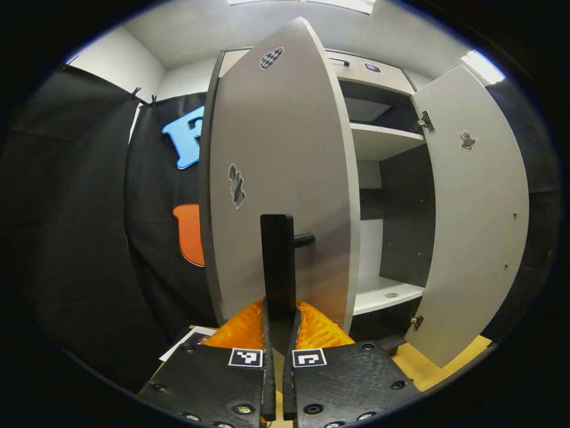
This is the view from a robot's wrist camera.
How far away from the viewer does pixel (x=301, y=342) sit?
~7.8 centimeters.

How far away from the viewer does pixel (x=371, y=242) sit?
~61.2 centimeters.

How far away from the viewer does pixel (x=166, y=157) sit?
~70.5 centimeters.

How far away from the viewer does pixel (x=209, y=144) sit?
~28.4 centimeters.

How far away from the viewer does pixel (x=386, y=271) sit?
~57.0 centimeters.

How far away from the viewer does pixel (x=195, y=192) sit?
~72.8 centimeters.

Tell me the distance from the viewpoint to pixel (x=279, y=293).
~11.6 centimeters.

How much distance lies between pixel (x=209, y=144) and pixel (x=195, y=192), point to point?
~51.0 centimeters.

